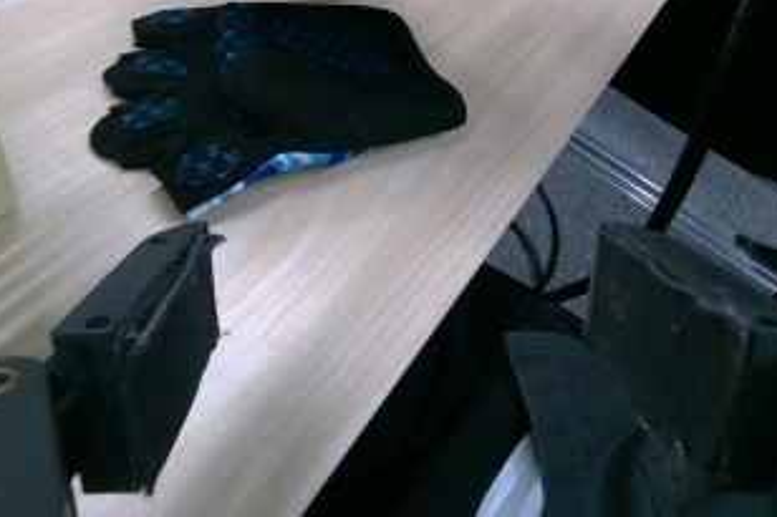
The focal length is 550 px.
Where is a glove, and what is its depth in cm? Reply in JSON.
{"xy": [263, 89], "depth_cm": 17.8}
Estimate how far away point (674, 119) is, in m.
1.035
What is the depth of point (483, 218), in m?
0.197
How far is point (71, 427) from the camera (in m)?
0.063
